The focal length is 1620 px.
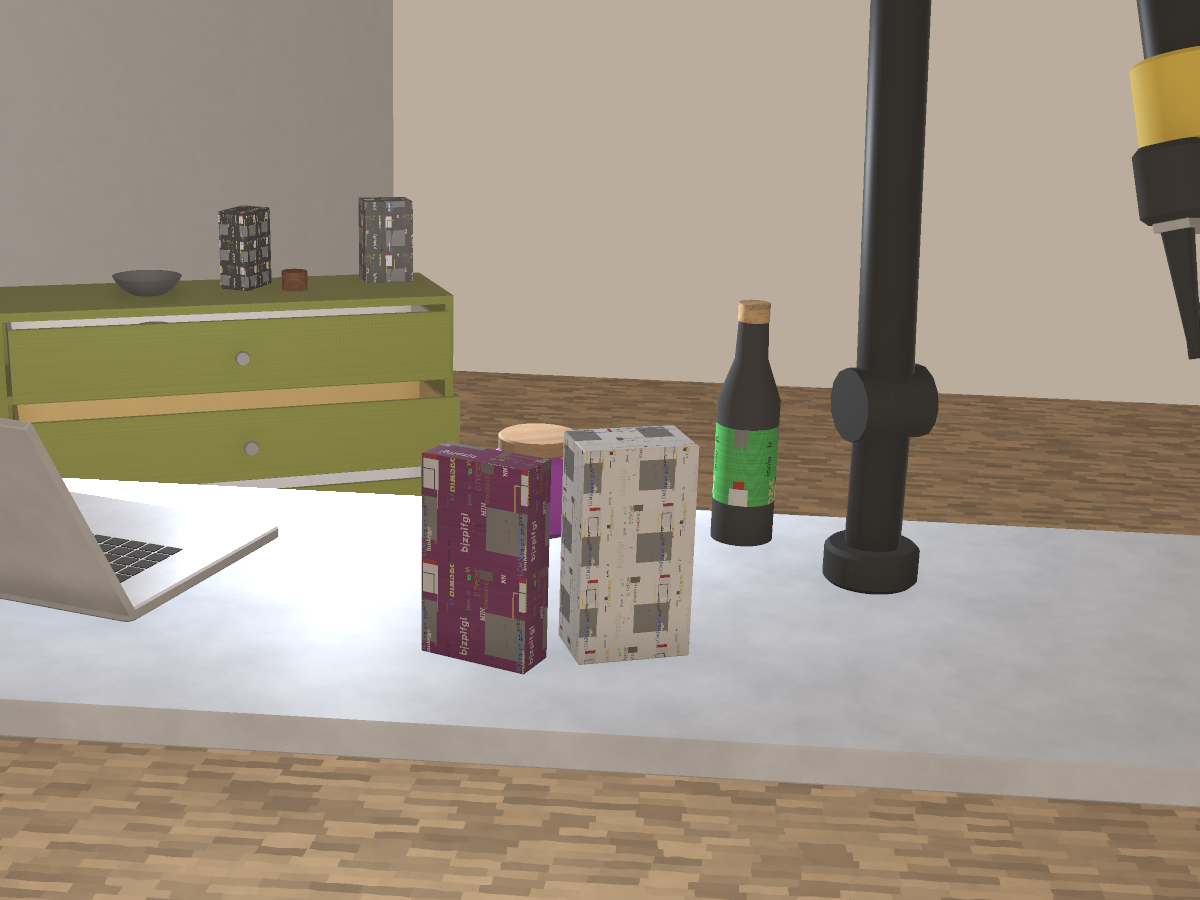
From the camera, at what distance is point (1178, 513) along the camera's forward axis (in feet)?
15.14

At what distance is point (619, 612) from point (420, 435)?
192.3cm

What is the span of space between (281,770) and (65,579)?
1.74m

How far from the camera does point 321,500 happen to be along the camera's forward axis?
1642 millimetres

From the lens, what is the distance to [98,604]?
1319 mm

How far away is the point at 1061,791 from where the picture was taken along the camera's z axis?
1.14 metres

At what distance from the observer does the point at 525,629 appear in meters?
1.24

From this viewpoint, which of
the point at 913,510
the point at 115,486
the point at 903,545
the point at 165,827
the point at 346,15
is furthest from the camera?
the point at 346,15

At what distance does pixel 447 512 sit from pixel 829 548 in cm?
38.9

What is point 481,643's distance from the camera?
1.26 m

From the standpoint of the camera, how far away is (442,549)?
1253mm

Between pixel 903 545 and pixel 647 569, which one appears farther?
pixel 903 545

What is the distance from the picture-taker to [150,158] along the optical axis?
5.15 m

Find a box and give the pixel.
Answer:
[485,555]

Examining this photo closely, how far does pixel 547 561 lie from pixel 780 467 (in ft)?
12.20

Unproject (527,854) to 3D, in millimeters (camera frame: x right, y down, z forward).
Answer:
(-121, 678, 2710)

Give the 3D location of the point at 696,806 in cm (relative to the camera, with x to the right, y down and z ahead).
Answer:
(17.2, 63.6, 288.6)

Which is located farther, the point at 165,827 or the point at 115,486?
the point at 165,827
